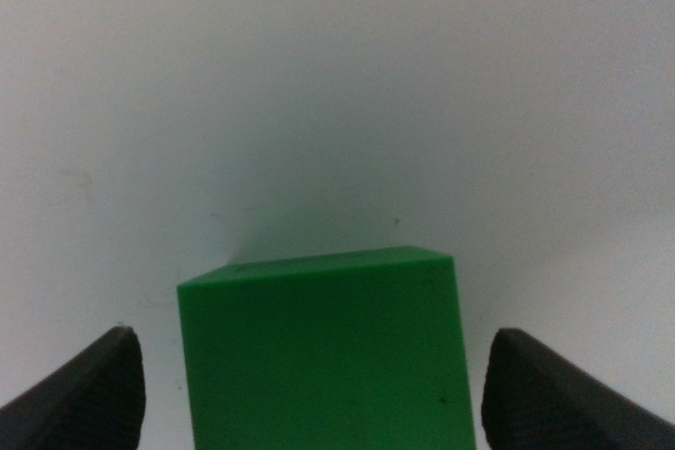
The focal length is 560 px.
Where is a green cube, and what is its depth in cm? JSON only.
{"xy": [324, 350], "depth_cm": 10.6}
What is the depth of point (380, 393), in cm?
10.6
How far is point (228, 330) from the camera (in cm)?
10.7
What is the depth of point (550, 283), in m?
0.145
